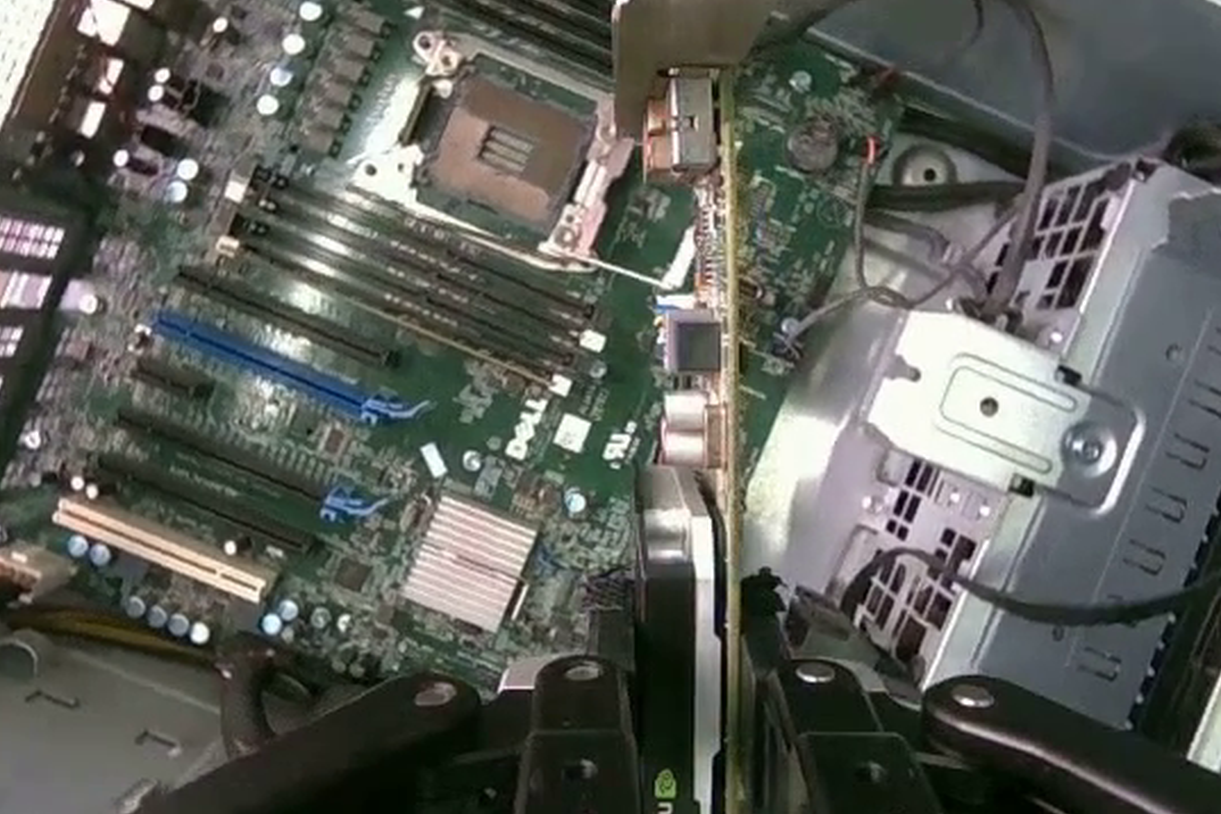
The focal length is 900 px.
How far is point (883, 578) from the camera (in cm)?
35.7
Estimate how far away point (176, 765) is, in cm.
29.2
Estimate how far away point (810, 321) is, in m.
0.364
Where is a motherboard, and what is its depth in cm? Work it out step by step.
Pixel: (378, 342)
Edges: (111, 176), (763, 434)
Size in the image = sqrt((763 - 111)^2 + (434 - 176)^2) = 701 px
Real size: about 28.2 cm
Distance = focal length * real size / size in the image = 900 * 28.2 / 701 = 36.2 cm
